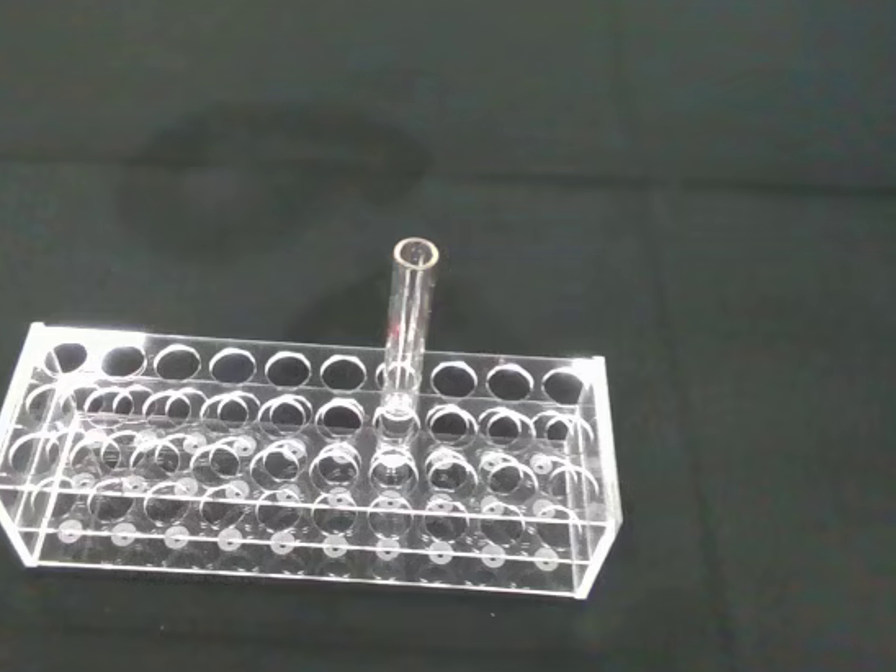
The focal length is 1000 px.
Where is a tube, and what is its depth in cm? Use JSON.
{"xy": [414, 252], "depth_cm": 37.8}
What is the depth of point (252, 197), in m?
0.594
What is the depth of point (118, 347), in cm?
44.5
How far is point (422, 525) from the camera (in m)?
0.437
